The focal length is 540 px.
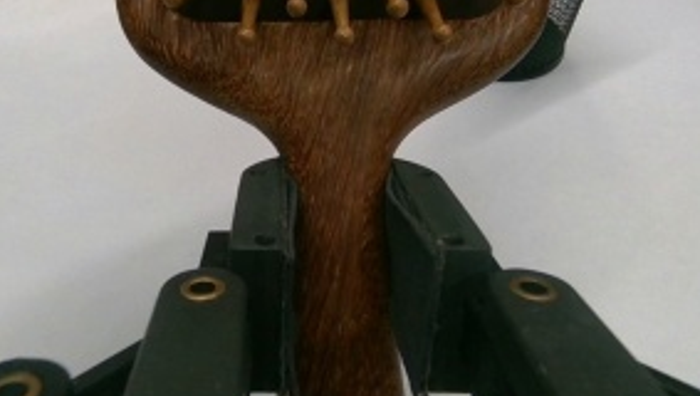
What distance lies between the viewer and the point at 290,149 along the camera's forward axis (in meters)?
0.085

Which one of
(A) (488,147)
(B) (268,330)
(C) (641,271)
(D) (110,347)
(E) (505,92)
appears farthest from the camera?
(E) (505,92)

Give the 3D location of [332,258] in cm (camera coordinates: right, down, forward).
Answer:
(-0.3, 0.9, 8.6)

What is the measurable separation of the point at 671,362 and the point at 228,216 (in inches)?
6.23

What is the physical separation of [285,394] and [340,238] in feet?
0.081

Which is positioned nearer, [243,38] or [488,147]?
[243,38]

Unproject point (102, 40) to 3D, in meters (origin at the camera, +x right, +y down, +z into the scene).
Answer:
(-0.138, -0.088, 0.282)

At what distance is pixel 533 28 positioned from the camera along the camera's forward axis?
0.088 meters

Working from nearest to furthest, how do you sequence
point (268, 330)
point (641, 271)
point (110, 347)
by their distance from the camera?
point (268, 330) < point (110, 347) < point (641, 271)

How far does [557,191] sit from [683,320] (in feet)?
0.207

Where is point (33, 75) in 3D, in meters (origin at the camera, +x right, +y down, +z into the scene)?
(-0.164, -0.063, 0.257)

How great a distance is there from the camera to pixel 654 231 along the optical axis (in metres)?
0.226

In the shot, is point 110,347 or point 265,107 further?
point 110,347

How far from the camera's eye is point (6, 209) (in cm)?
20.0

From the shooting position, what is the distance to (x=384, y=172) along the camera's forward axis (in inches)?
3.50

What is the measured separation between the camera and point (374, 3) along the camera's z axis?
3.26 inches

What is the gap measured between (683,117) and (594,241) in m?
0.105

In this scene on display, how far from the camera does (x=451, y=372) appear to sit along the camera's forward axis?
0.256ft

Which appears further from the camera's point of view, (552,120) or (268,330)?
(552,120)

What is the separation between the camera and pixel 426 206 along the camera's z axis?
0.273ft

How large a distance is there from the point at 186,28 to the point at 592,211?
0.194 meters

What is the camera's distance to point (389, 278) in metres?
0.088
